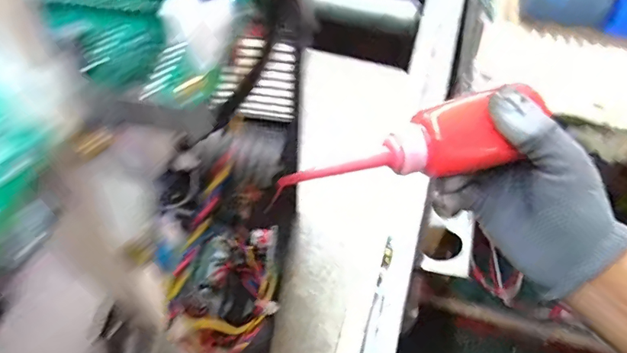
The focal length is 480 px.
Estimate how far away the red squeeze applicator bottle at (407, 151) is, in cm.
28.0
